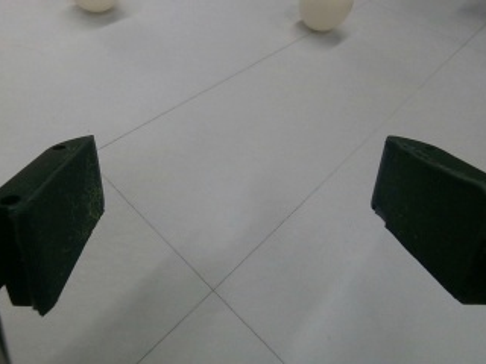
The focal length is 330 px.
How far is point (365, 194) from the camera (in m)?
0.171
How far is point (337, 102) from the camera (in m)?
0.215
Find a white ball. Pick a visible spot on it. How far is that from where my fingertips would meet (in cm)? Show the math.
Where the fingertips would meet: pixel (231, 167), depth ≈ 10.8 cm
White ball: pixel (321, 18), depth ≈ 24.8 cm
Ahead = object depth - fingertip depth = 24.8 - 10.8 = 14.0 cm
Right of the fingertips ≈ 7.4 cm
Down from the fingertips ≈ -11.9 cm
Total distance = √(ahead² + right² + down²) = √(14.0² + 7.4² + (-11.9)²) = 19.8 cm
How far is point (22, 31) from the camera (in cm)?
22.6
